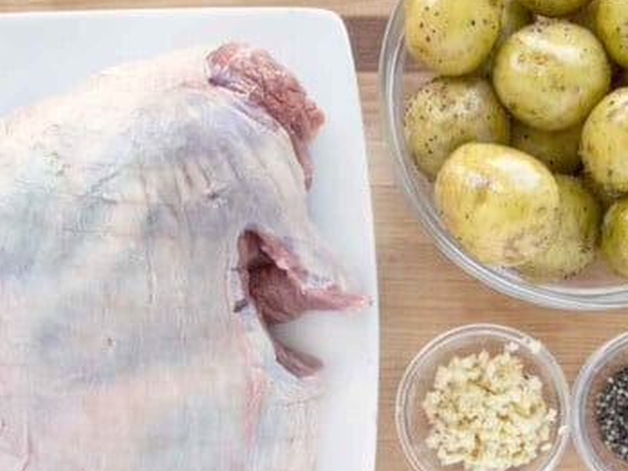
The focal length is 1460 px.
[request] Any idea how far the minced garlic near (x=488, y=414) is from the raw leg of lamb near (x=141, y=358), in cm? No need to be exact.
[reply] 18 cm.
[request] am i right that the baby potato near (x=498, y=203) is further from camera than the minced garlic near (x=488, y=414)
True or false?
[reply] False.
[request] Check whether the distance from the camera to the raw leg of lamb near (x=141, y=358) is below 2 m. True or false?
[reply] True.
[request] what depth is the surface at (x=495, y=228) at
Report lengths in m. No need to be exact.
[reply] 0.62 m.
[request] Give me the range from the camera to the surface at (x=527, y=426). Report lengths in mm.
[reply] 750 mm.
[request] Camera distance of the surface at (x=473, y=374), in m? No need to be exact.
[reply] 0.76 m.
